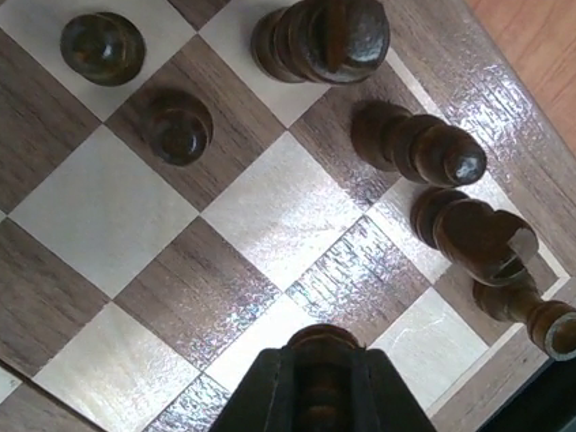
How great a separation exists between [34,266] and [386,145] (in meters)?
0.086

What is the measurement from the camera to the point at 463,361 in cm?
15.9

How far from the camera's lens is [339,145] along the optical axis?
0.439 ft

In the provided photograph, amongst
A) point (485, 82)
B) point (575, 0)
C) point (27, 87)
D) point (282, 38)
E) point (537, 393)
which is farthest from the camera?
point (537, 393)

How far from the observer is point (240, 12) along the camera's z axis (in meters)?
0.121

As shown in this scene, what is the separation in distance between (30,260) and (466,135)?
0.330 feet

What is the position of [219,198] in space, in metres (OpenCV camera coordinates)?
(-0.016, -0.004, 0.132)

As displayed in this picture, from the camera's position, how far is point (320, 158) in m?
0.134

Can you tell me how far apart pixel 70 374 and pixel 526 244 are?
0.368ft

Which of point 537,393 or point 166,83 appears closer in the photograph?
point 166,83

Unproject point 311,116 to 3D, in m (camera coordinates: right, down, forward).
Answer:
(0.006, -0.025, 0.131)

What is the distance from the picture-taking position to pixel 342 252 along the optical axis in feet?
0.465

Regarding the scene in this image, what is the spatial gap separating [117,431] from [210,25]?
0.105 meters

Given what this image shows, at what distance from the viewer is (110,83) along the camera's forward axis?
0.371 feet

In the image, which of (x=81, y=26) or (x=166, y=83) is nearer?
(x=81, y=26)

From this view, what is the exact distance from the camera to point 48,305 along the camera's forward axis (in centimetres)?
13.0

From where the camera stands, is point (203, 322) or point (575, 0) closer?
point (203, 322)

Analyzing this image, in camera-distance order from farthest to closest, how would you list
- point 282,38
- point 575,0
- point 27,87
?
point 575,0, point 27,87, point 282,38

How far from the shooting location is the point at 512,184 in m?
0.147

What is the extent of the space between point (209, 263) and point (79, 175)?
3.7 centimetres

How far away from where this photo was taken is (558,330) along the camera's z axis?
12.5cm

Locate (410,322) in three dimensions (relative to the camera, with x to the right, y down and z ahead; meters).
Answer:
(0.035, 0.030, 0.152)
